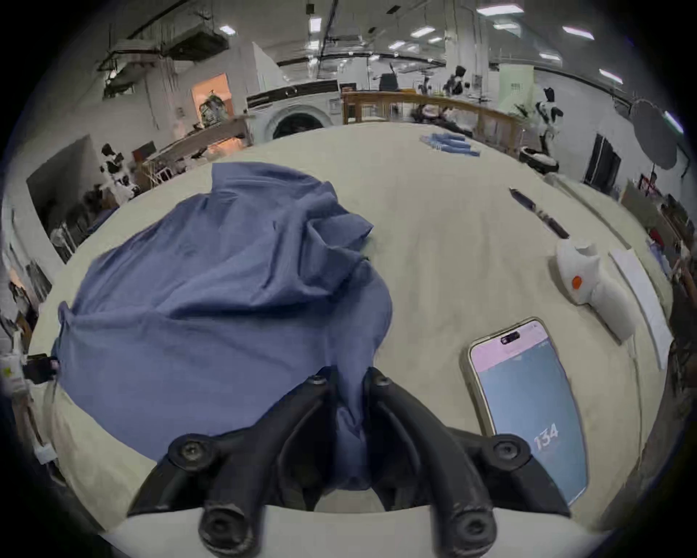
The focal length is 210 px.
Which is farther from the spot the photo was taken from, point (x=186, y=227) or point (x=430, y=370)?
Point (x=186, y=227)

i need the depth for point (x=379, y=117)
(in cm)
196.8 centimetres

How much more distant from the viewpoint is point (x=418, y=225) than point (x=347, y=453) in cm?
12.7 centimetres

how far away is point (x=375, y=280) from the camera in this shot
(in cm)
13.0 centimetres

